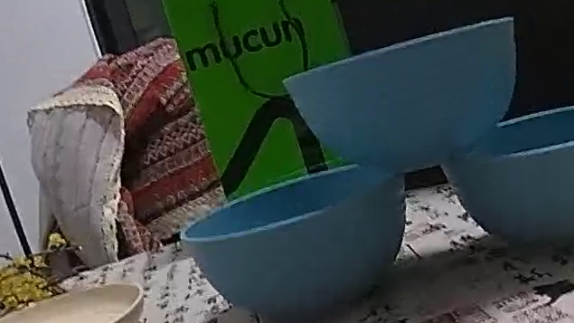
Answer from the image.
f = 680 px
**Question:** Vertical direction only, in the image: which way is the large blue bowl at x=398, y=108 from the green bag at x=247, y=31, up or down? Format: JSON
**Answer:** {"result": "down"}

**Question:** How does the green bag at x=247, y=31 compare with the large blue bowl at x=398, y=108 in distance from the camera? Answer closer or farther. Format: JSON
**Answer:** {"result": "farther"}

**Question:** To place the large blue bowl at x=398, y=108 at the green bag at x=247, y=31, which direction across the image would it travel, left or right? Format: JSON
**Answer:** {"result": "left"}

